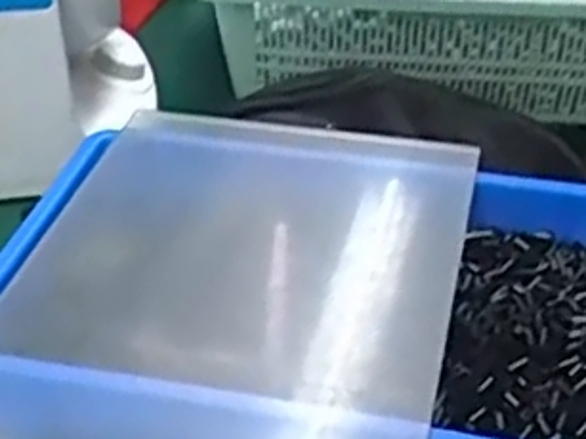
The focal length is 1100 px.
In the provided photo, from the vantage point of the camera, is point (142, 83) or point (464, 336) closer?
point (464, 336)

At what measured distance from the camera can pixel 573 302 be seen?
0.595 m

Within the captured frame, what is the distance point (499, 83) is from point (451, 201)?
22.0 centimetres

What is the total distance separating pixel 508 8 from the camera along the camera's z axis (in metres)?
0.806

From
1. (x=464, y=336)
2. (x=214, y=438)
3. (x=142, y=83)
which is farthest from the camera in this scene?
(x=142, y=83)

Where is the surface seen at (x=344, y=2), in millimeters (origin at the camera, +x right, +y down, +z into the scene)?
(37, -157, 816)

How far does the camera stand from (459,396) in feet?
1.805

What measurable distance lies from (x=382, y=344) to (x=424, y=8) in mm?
310

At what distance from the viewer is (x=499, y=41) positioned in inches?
32.19

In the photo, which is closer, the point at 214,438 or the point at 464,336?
the point at 214,438

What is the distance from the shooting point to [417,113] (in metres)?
0.737

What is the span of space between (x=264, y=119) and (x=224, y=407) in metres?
0.284

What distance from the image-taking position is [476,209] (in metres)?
0.678

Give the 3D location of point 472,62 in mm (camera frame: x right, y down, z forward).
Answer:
(133, -116, 834)

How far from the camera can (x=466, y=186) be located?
2.173ft

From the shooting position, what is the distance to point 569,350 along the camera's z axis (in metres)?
0.566

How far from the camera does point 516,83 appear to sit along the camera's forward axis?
2.763 ft

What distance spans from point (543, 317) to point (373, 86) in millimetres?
221

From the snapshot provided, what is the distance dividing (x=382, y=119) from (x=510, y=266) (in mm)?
153

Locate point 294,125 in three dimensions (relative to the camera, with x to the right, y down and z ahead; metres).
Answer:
(0.001, -0.062, 0.739)

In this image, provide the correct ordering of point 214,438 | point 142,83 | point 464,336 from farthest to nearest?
1. point 142,83
2. point 464,336
3. point 214,438

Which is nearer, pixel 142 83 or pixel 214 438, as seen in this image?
pixel 214 438

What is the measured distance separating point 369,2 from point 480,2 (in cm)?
7.8
